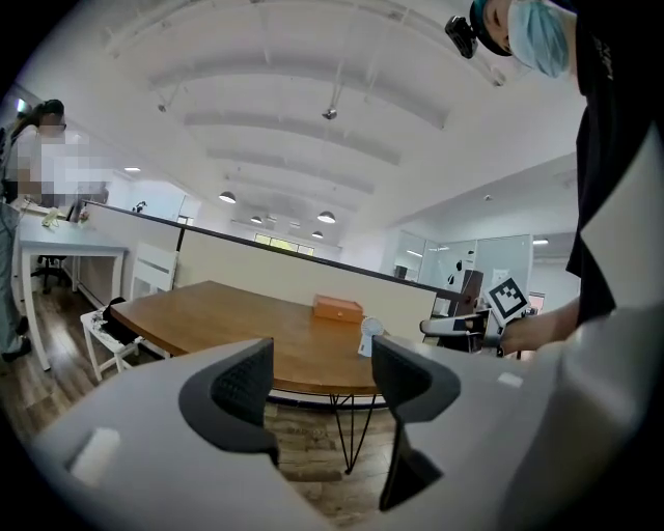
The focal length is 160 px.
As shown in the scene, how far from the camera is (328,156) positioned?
3444 mm

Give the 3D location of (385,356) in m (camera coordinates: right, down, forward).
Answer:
(0.029, 0.050, 0.076)

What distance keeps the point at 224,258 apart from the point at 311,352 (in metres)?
0.733

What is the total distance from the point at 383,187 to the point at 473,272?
3.730 meters

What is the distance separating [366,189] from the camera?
441.2cm

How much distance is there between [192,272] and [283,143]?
3.876 metres

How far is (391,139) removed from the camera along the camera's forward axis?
8.621 ft

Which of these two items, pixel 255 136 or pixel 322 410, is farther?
pixel 255 136

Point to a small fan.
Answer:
(370,335)

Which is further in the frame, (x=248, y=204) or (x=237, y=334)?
(x=248, y=204)

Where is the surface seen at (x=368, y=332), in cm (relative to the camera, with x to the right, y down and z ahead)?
(11.9, 21.7, 46.8)

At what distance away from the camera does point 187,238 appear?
0.752 metres

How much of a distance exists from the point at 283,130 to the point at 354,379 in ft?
13.586

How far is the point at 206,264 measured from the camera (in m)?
0.780

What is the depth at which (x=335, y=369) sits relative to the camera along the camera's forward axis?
0.361 metres

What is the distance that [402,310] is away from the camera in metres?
0.997

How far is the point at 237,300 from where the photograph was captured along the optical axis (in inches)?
25.35

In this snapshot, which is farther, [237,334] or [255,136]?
[255,136]
